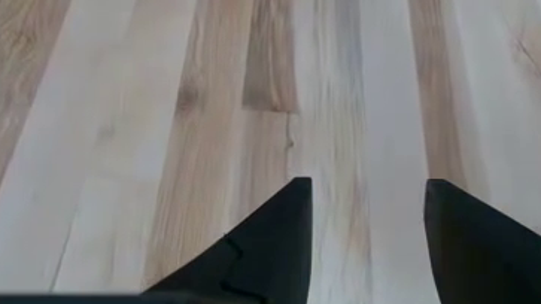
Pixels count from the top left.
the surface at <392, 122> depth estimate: 0.343 metres
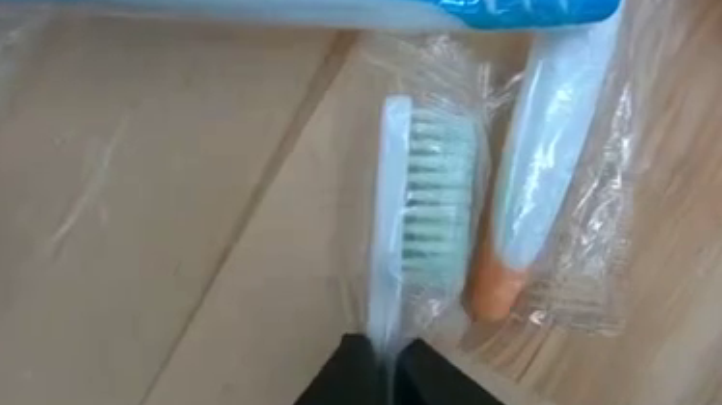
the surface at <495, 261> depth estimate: 0.111 metres
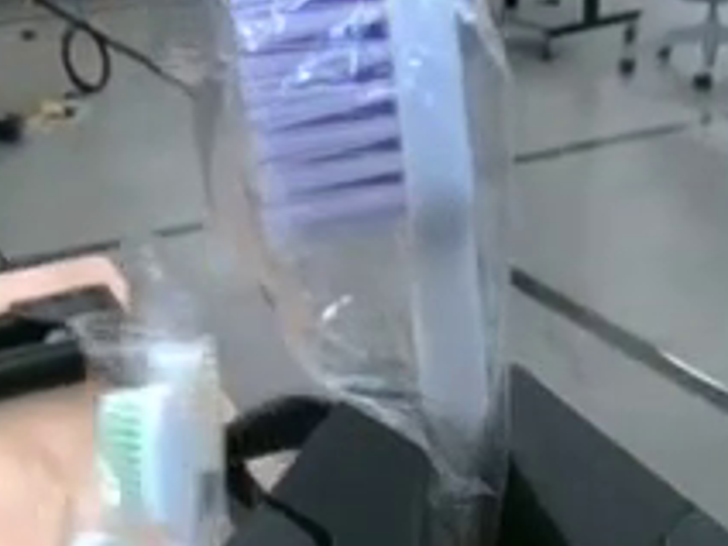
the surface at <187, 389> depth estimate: 0.227 metres
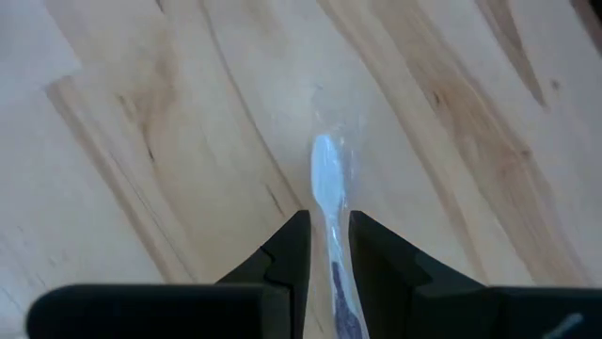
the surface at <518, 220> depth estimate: 0.147 metres
